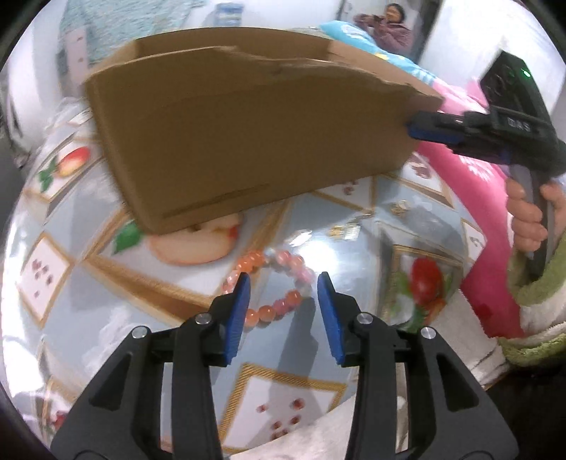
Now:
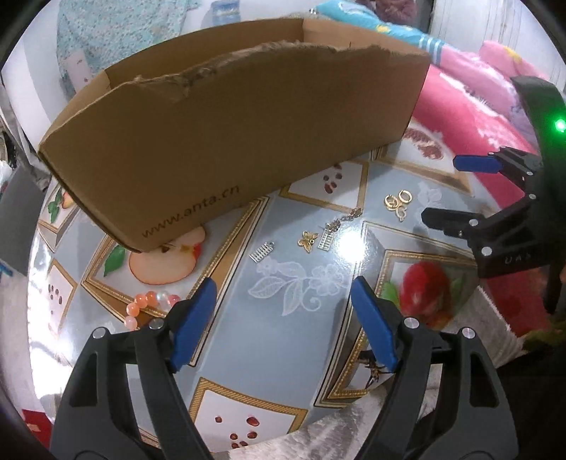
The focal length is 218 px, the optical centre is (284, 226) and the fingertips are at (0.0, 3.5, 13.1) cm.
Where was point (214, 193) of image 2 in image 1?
[248, 186]
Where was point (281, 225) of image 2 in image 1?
[312, 217]
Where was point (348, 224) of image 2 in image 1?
[365, 221]
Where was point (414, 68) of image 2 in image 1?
[427, 106]
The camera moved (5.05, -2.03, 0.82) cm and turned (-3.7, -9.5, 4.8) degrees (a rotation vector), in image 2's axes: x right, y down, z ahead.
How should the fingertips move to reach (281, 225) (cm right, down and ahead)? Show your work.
Match in image 1: (312, 217)
Lens distortion: small
Without the rotation = (312, 217) rotated by (3.7, 9.5, -4.8) degrees = (349, 198)
Disparity in x = 349 - 281 = 68 px
Pixels from centre = 349 - 284 = 65 px
Depth = (focal length × move right - pixels from centre × move ahead) / disparity = (218 × 5.05 - 65 × 0.82) / 68 = (1100.9 - 53.3) / 68 = 1047.6 / 68 = 15.4 cm
Right of the camera = (x - centre x) × depth / focal length = (281 - 284) × 15.4 / 218 = -0.2 cm
Down from the camera = (y - centre y) × depth / focal length = (225 - 226) × 15.4 / 218 = -0.1 cm
Offset = (right, down, depth) - fingertips = (-0.2, -0.1, 15.4) - (0.0, 3.5, 13.1) = (-0.2, -3.6, 2.3) cm
Between the fingers? no
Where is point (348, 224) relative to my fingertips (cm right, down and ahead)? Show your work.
Match in image 1: (365, 221)
Lens distortion: small
Without the rotation = (365, 221) rotated by (3.7, 9.5, -4.8) degrees = (408, 197)
Disparity in x = 408 - 348 = 60 px
Pixels from centre = 408 - 284 = 124 px
Depth = (focal length × move right - pixels from centre × move ahead) / disparity = (218 × 5.05 - 124 × 0.82) / 60 = (1100.9 - 101.68) / 60 = 999.22 / 60 = 16.7 cm
Right of the camera = (x - centre x) × depth / focal length = (348 - 284) × 16.7 / 218 = 4.9 cm
Down from the camera = (y - centre y) × depth / focal length = (224 - 226) × 16.7 / 218 = -0.2 cm
Offset = (right, down, depth) - fingertips = (4.9, -0.2, 16.7) - (0.0, 3.5, 13.1) = (4.9, -3.7, 3.6) cm
Between the fingers? no
